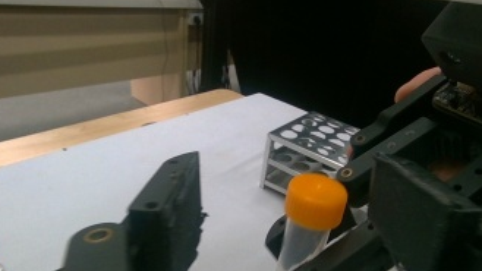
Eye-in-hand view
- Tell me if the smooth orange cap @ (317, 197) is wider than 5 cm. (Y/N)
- N
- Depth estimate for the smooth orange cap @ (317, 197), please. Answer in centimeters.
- ~10.5 cm
